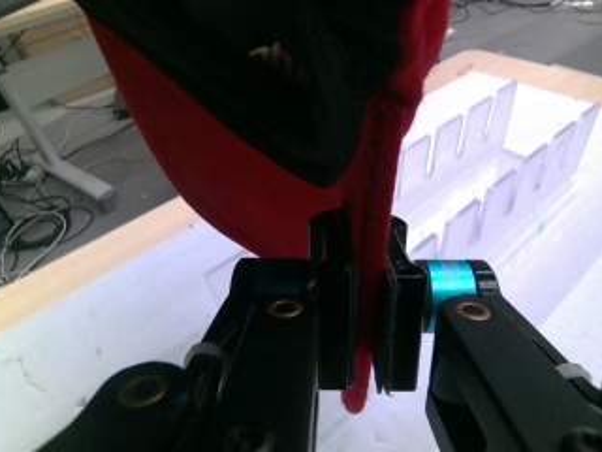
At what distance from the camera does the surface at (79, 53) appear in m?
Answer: around 1.565 meters
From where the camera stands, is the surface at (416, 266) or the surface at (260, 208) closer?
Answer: the surface at (416, 266)
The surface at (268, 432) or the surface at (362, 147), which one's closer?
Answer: the surface at (268, 432)
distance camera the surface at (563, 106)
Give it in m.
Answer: around 0.418 meters
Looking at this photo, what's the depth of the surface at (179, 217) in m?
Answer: around 0.380 meters
